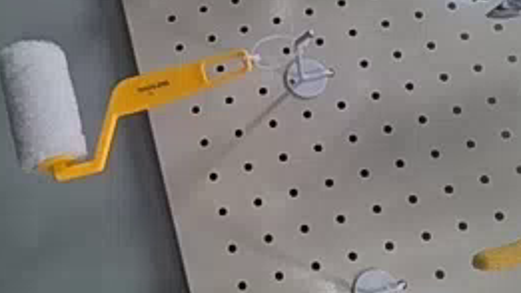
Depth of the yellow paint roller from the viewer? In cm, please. The yellow paint roller lies at roughly 26.2 centimetres from the camera.
